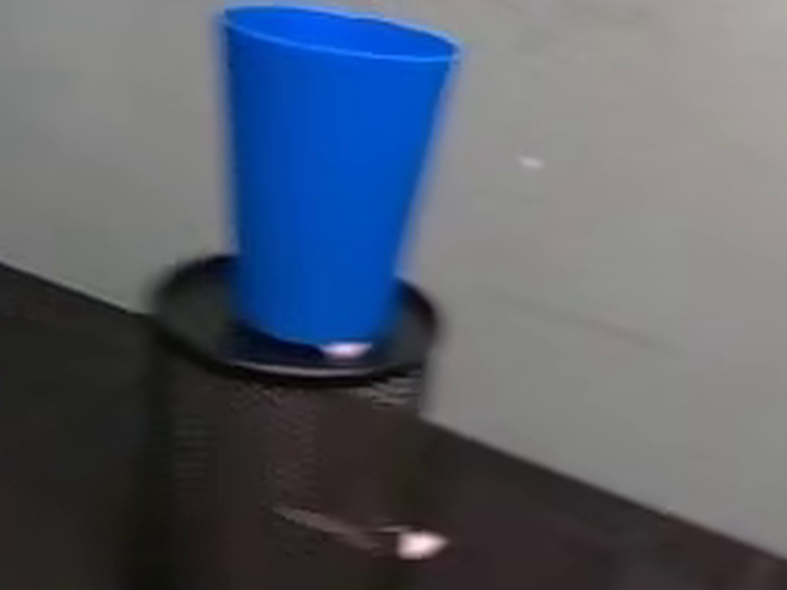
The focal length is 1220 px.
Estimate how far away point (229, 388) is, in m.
0.31
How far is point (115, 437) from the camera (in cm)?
44.7
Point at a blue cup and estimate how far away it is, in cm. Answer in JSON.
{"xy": [333, 93], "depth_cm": 29.3}
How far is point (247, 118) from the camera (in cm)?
30.3
